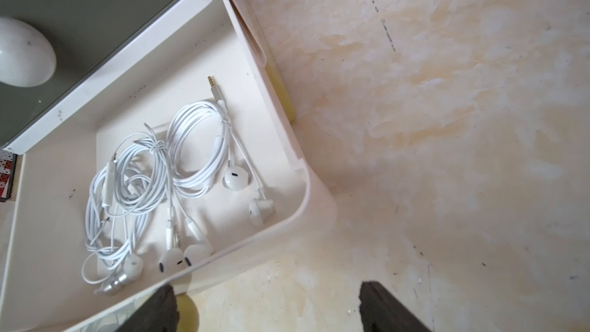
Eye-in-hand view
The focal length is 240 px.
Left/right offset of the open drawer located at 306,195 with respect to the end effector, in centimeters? right by 1.3 cm
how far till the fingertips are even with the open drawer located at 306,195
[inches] approx. 0.3 in
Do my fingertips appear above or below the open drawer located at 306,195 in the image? below
